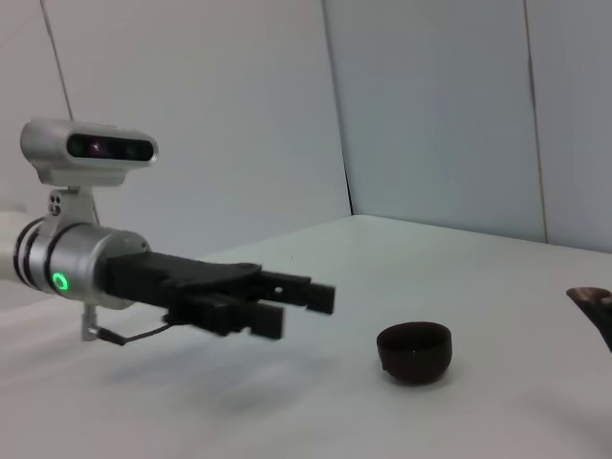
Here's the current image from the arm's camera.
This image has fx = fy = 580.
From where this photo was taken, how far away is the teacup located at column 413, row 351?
Around 40.5 cm
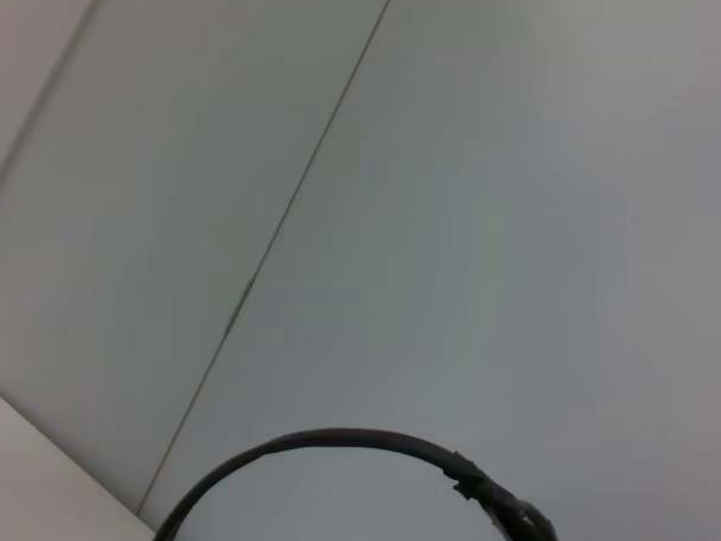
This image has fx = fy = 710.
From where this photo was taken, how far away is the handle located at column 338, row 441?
Around 50.3 cm
